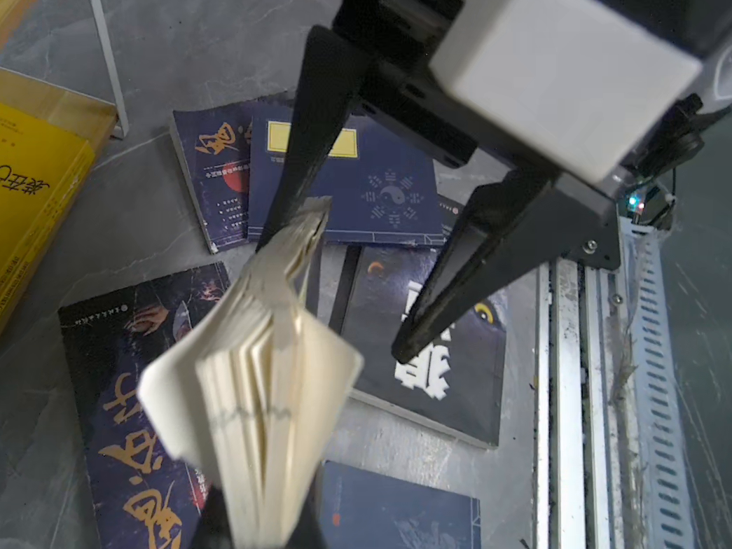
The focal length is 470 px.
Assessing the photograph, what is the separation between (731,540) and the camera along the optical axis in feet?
1.559

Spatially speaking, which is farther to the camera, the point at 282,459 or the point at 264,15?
the point at 264,15

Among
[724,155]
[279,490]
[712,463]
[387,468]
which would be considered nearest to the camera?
[279,490]

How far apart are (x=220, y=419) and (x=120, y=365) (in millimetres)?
321

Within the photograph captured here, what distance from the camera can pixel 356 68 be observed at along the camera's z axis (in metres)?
0.147

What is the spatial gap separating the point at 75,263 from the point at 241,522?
1.296 feet

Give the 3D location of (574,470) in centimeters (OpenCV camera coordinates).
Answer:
(16.8, 15.3, 46.3)

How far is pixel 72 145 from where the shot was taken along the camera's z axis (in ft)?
1.172

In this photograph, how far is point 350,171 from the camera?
46.8 centimetres

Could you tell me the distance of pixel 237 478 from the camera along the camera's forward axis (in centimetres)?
7.9

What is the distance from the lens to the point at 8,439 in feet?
1.055

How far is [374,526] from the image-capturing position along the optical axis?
0.378 meters

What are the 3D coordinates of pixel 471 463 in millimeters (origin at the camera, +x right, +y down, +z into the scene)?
(81, 146, 437)

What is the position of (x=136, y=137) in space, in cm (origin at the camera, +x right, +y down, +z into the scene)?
(-24.3, -13.5, 45.0)

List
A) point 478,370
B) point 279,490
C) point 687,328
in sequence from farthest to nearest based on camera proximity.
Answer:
point 687,328 → point 478,370 → point 279,490

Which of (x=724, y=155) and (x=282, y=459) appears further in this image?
(x=724, y=155)

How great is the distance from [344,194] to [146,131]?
0.728ft

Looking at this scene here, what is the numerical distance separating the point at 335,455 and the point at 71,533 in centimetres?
20.6

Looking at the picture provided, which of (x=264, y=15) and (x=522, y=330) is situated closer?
(x=522, y=330)

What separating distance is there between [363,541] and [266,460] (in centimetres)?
32.8

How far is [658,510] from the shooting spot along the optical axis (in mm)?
467

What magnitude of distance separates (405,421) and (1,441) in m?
0.327

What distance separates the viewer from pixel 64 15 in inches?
18.92
